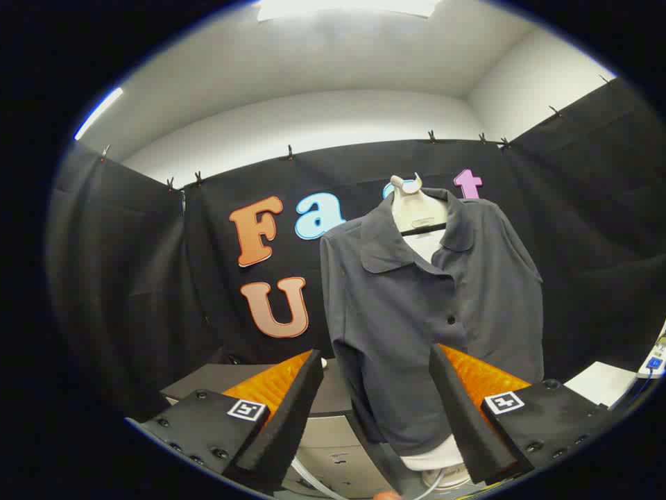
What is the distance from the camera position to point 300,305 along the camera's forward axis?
1071 mm

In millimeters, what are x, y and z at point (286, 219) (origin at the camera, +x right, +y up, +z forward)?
(-246, 178, 1155)

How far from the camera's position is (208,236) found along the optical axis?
46.50 inches

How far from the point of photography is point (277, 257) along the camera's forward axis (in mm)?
1124

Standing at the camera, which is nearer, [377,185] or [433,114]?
[377,185]

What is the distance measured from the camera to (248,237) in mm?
1152

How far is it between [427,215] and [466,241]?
0.101 metres

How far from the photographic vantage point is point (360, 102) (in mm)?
1396

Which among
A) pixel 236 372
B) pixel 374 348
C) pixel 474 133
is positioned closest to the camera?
pixel 374 348

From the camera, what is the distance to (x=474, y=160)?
43.04 inches

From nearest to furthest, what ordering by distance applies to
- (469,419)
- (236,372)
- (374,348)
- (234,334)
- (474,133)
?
(469,419), (374,348), (236,372), (234,334), (474,133)

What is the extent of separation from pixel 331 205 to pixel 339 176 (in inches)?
7.83

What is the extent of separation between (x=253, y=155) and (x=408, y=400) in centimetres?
159.1

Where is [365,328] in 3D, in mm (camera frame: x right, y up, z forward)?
(54, -161, 381)

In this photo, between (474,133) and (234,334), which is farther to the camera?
(474,133)

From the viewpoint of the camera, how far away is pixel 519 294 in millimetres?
342

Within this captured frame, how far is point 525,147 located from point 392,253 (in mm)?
1417

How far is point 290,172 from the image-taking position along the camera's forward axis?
47.47 inches

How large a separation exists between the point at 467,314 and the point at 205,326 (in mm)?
1286

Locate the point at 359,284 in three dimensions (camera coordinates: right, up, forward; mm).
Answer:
(47, -73, 413)

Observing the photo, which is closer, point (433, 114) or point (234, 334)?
point (234, 334)

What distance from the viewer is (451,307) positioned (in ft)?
1.213

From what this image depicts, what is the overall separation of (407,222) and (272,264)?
2.741 feet
